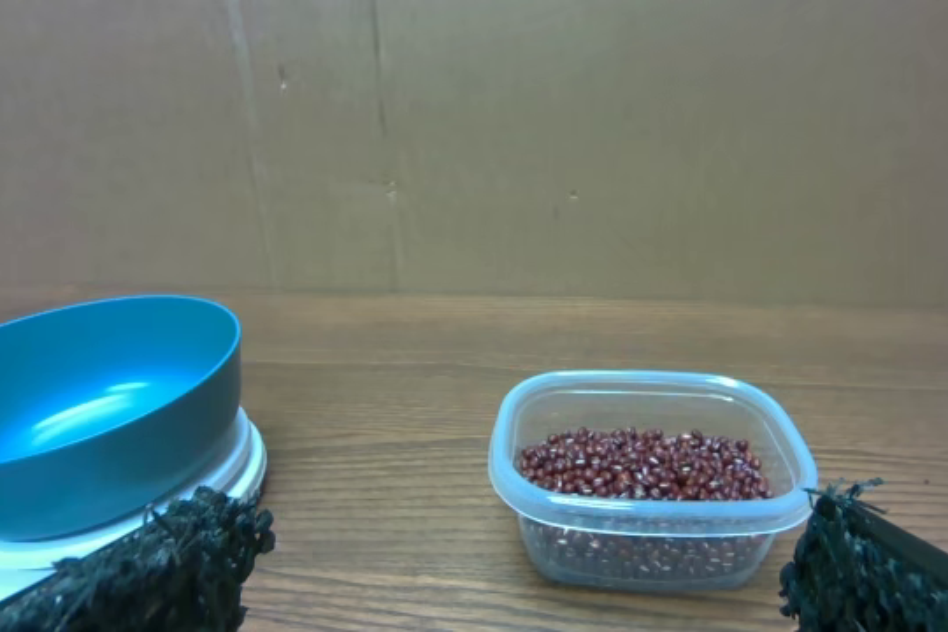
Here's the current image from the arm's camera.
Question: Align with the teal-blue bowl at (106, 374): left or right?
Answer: To line up with the teal-blue bowl at (106, 374), the gripper must shift left.

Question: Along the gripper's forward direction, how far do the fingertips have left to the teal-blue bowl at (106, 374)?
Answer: The teal-blue bowl at (106, 374) lies ahead of the gripper tips, along the gripper axis, by 247 mm.

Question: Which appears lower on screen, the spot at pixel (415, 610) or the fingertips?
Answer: The spot at pixel (415, 610) is lower in the photo.

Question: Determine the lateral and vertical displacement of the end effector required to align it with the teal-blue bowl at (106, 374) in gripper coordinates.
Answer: The sideways and vertical offset from the gripper's axis to the teal-blue bowl at (106, 374) is 282 mm left and 120 mm down.

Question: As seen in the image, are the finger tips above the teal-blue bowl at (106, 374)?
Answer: No.

